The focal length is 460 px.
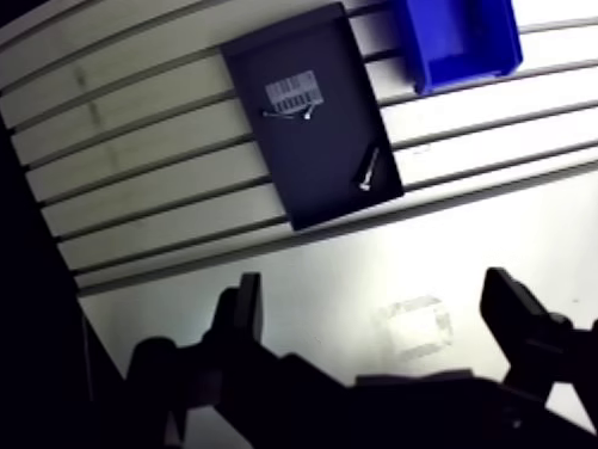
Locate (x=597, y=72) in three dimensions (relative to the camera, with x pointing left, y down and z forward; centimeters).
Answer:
(-35.7, -18.2, 44.0)

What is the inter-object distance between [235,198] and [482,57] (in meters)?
0.309

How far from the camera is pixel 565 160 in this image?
48.7 cm

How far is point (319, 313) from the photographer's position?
1.823 ft

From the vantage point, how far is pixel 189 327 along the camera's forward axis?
0.566 meters

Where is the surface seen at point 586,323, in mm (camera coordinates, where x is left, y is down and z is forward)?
(-425, 144, 568)

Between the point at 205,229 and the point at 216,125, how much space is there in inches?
4.83

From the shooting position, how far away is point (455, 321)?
56.3cm

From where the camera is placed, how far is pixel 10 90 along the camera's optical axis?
0.453 metres

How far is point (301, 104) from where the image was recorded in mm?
459

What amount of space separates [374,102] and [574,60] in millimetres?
254

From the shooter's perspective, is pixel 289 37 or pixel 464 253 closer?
pixel 289 37

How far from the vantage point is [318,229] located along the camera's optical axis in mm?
524

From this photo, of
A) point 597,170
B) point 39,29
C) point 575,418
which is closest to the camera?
point 39,29

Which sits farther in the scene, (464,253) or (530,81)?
(464,253)

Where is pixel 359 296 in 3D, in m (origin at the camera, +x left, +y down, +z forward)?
(-0.073, 0.087, 0.545)

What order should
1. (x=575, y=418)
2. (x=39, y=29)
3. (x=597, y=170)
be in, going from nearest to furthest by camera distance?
(x=39, y=29), (x=597, y=170), (x=575, y=418)

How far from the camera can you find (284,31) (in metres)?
0.407

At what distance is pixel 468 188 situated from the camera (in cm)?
50.3

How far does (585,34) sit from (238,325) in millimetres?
522

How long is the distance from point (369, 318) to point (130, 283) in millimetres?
301

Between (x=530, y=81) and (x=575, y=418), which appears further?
(x=575, y=418)

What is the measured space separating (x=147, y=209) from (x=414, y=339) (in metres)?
0.374
